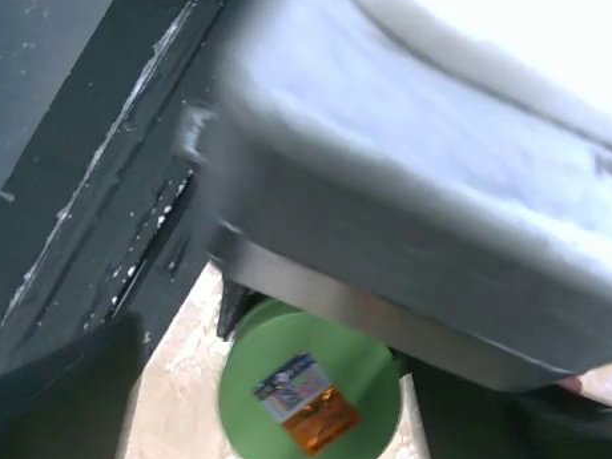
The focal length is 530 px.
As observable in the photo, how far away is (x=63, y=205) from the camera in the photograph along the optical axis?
35.4cm

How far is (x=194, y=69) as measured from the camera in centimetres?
35.8

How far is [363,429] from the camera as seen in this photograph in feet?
0.457

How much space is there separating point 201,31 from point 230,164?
348 millimetres

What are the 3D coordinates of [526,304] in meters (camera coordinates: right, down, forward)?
(0.018, 0.006, 0.044)

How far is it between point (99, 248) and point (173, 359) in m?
0.093

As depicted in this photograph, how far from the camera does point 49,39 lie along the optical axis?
0.359m

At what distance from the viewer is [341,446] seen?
13.9 cm

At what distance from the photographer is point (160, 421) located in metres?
0.352

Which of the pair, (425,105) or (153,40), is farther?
(153,40)

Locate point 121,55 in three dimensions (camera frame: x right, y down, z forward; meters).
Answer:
(-0.127, -0.119, 0.358)

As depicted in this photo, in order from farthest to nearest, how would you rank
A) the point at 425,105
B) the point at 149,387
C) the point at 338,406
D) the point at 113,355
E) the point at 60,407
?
1. the point at 149,387
2. the point at 338,406
3. the point at 113,355
4. the point at 60,407
5. the point at 425,105

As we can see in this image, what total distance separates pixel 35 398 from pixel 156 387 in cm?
29.1

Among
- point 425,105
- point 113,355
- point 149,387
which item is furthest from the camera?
point 149,387

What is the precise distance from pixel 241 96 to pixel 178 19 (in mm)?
356

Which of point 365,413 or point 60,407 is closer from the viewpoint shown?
point 60,407

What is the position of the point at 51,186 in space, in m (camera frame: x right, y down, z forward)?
(-0.177, -0.030, 0.354)

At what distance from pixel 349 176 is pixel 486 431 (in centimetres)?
6.9

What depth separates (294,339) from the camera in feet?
0.447

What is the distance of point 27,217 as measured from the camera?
35.4 cm

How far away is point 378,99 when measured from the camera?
0.039 meters
